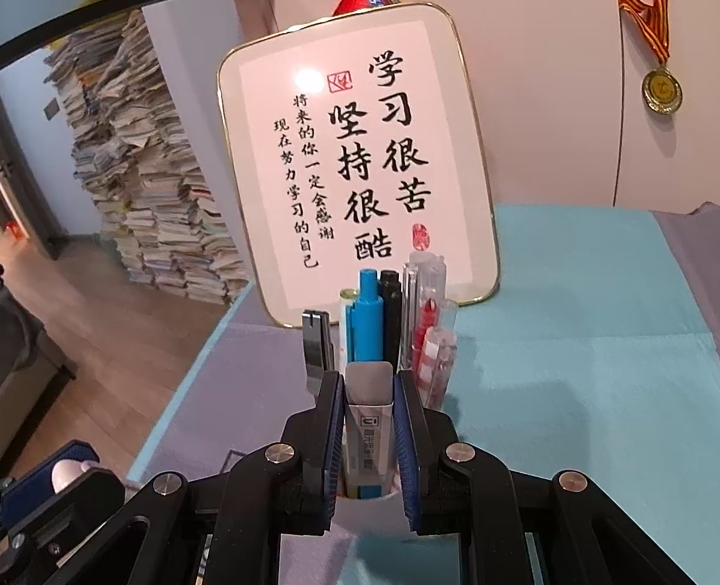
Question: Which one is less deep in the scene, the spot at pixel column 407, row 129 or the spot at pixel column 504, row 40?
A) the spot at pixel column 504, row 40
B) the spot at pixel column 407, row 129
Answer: B

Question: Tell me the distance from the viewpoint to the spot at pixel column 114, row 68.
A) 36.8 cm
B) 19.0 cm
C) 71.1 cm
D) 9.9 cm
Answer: C

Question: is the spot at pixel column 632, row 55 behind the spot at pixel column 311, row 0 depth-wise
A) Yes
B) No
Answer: B

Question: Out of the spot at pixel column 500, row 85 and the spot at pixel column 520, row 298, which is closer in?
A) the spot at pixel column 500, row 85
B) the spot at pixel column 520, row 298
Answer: B

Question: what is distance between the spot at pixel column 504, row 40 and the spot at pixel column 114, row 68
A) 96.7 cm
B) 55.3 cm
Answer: A

